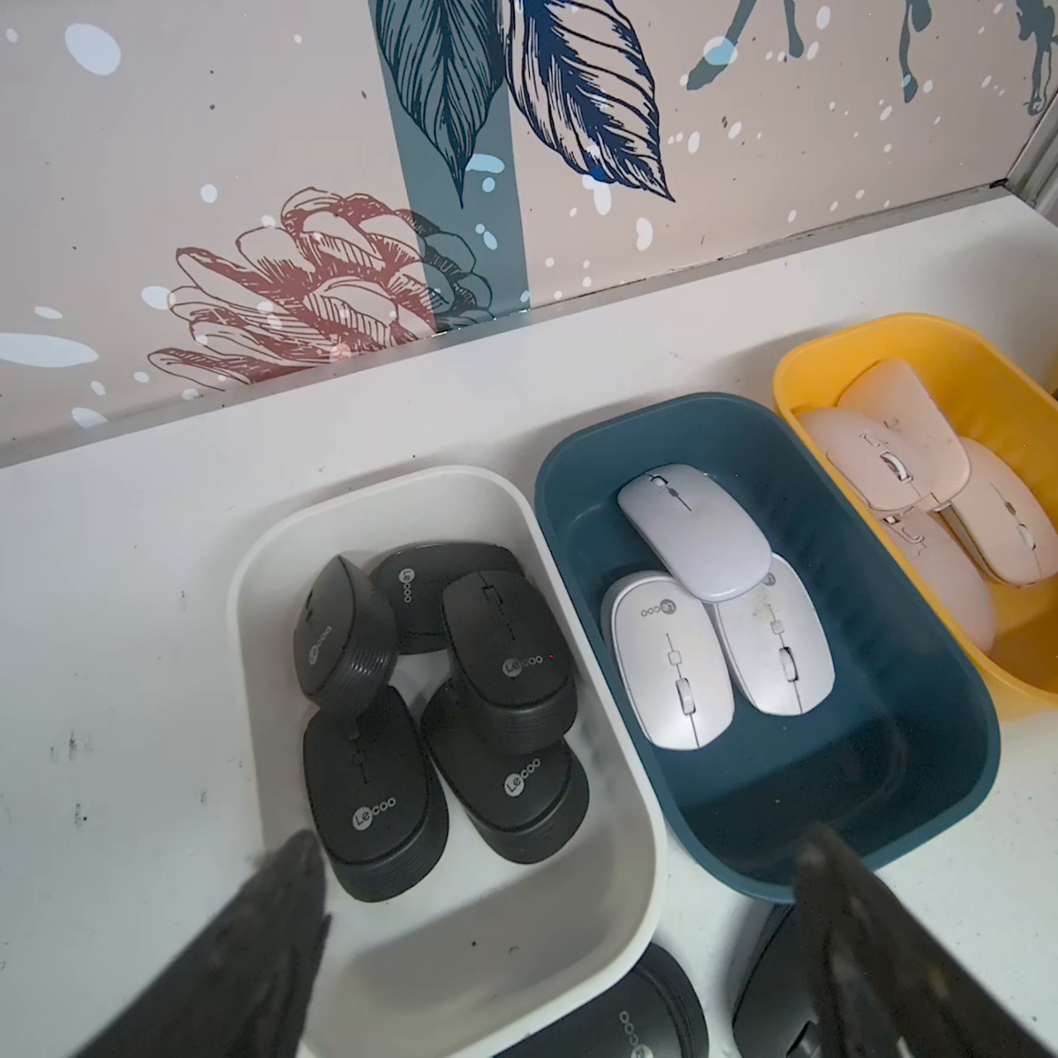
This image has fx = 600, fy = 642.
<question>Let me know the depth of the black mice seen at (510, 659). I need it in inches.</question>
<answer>11.4</answer>
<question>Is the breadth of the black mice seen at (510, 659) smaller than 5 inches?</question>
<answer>Yes.</answer>
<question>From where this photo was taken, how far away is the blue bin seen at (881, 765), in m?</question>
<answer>0.319</answer>
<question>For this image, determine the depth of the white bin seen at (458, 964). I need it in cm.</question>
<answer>27.4</answer>
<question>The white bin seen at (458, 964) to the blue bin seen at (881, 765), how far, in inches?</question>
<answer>9.2</answer>
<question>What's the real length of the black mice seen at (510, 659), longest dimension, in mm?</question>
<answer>95</answer>
